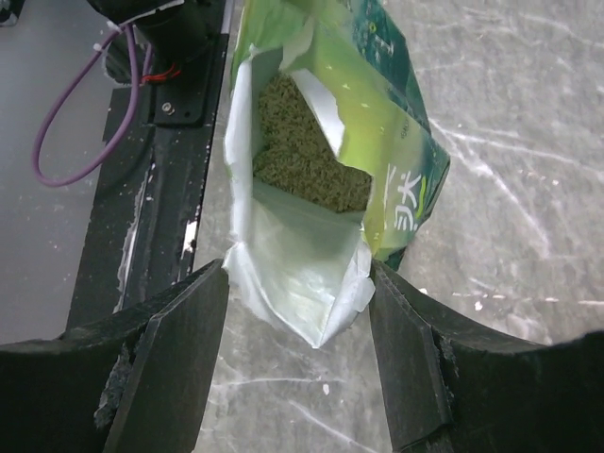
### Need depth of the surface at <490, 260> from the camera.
roughly 31.0 cm

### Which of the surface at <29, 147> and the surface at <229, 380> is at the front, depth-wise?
the surface at <229, 380>

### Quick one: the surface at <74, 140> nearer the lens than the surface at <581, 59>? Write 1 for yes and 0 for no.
0

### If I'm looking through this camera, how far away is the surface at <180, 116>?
roughly 38.7 cm

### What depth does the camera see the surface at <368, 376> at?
roughly 30.2 cm

